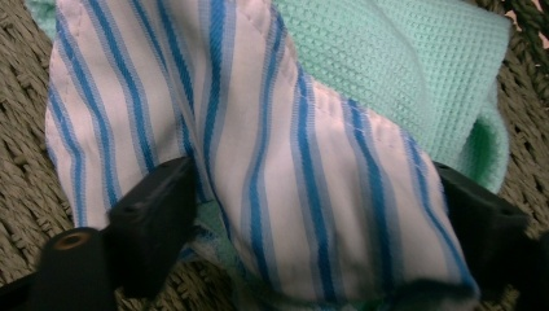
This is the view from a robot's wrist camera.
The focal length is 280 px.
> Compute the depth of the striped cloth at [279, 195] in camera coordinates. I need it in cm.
about 6.8cm
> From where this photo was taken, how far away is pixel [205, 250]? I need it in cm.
about 8.6cm
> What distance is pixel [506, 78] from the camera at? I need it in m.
about 0.124m
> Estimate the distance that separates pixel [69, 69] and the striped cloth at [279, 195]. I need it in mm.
about 72mm
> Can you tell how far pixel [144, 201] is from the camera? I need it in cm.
about 6.7cm
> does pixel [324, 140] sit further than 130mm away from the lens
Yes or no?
no
